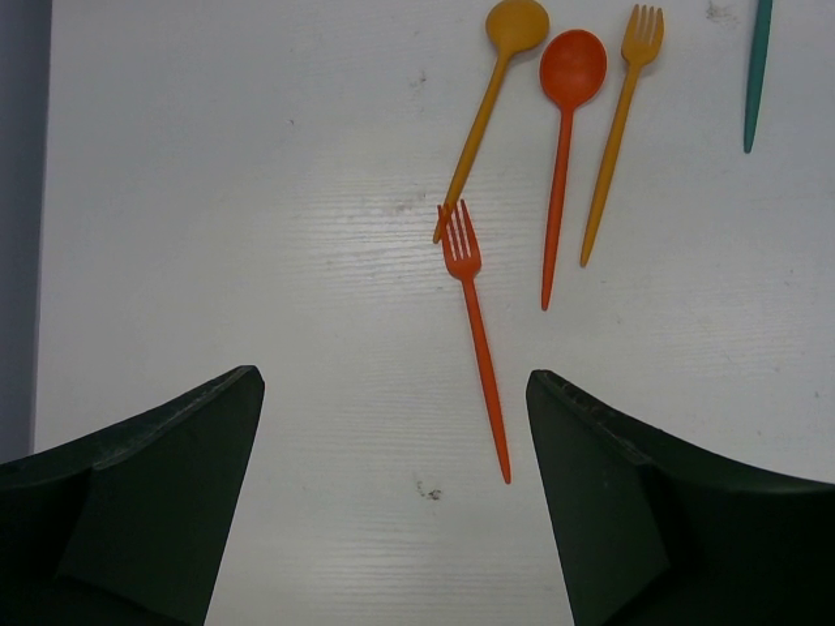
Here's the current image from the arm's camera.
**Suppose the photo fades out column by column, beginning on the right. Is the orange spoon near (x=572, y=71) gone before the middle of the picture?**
Yes.

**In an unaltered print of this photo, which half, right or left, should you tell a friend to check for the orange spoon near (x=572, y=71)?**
Right.

